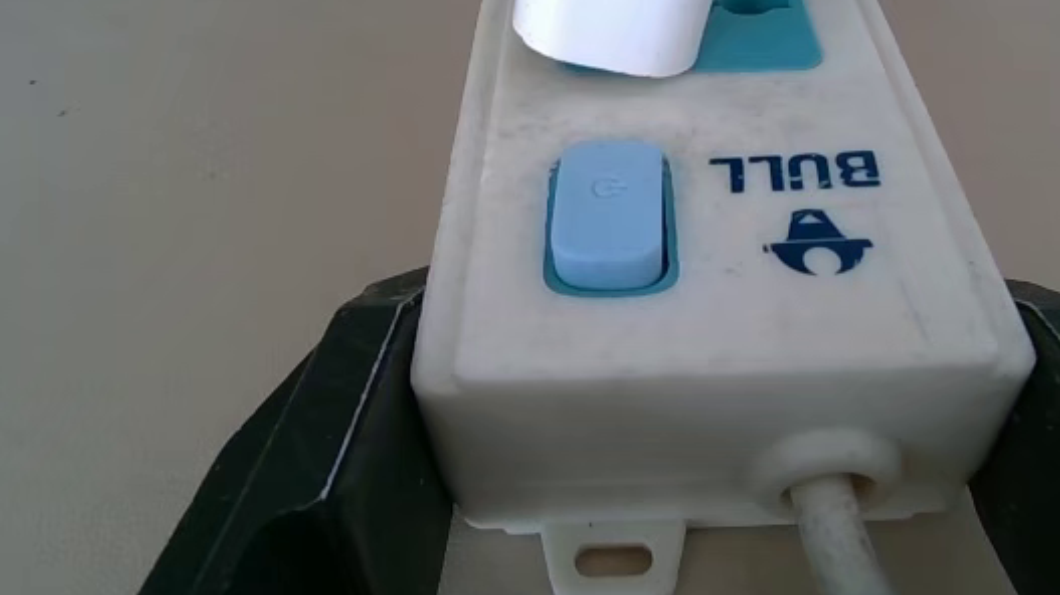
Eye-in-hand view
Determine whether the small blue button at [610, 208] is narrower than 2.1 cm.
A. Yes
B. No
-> A
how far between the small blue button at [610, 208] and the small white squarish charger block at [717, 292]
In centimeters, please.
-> 1.3 cm
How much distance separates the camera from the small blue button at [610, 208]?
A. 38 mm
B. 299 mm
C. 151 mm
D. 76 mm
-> D
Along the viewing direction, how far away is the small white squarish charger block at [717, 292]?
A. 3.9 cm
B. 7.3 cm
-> B
